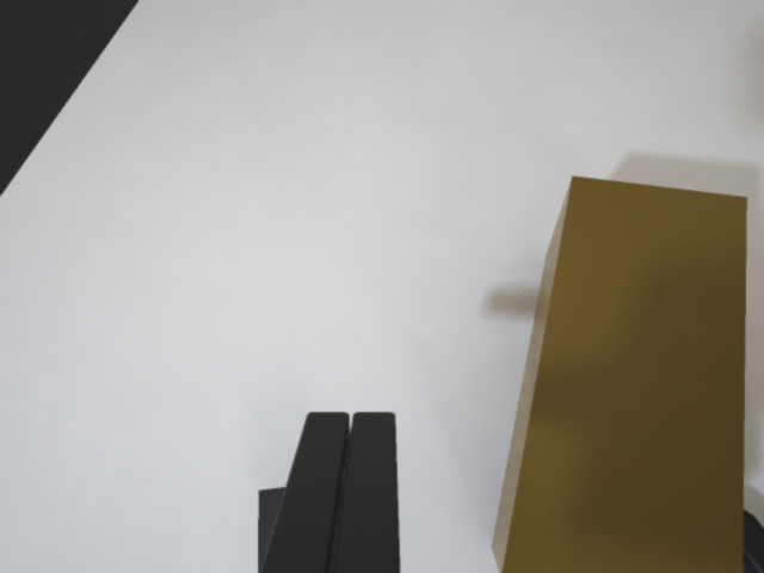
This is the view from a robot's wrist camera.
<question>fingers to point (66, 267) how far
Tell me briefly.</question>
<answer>Point (66, 267) is located 0.237 meters from the end effector's fingertips.</answer>
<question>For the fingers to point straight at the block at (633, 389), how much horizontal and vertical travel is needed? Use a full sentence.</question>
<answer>To face the block at (633, 389) head-on, the hand should translate 0.081 meters right and 0.006 meters up.</answer>
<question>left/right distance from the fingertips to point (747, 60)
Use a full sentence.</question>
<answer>Lining my fingers up with point (747, 60) takes a sideways move of 0.204 meters right.</answer>
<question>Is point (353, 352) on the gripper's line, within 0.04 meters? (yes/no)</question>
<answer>yes</answer>
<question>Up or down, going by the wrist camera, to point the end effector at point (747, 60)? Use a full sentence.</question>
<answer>To line up on point (747, 60), the camera view shows the gripper should go up.</answer>
